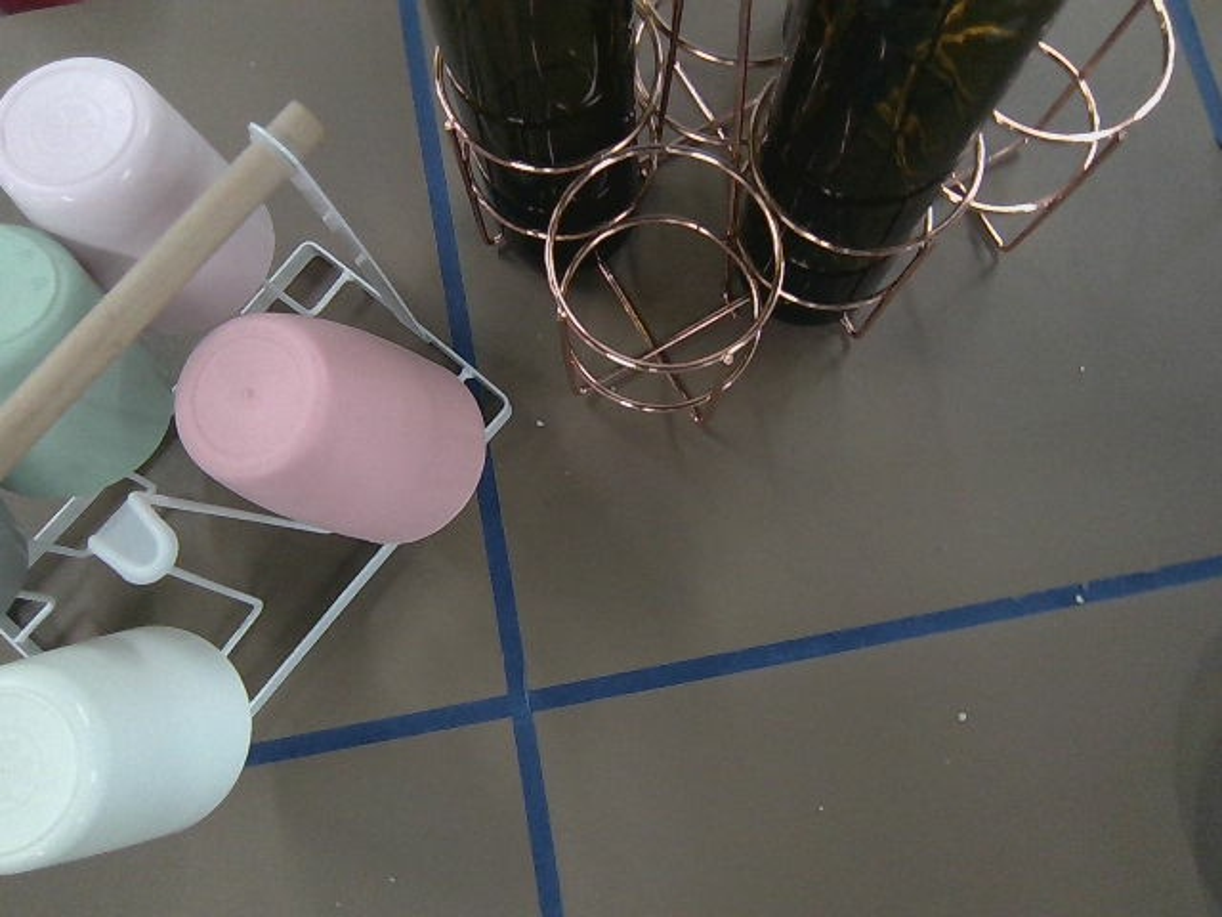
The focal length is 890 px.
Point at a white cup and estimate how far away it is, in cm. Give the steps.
Pixel: (125, 726)
Edges: (90, 641), (137, 842)
Size in pixels = sqrt((137 - 90)^2 + (842 - 641)^2) = 206 px
Actual size ≈ 6.4 cm
Depth = focal length * actual size / size in pixels = 890 * 6.4 / 206 = 27.7 cm
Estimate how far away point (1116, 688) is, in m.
0.404
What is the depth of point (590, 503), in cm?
42.0
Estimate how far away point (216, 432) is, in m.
0.266
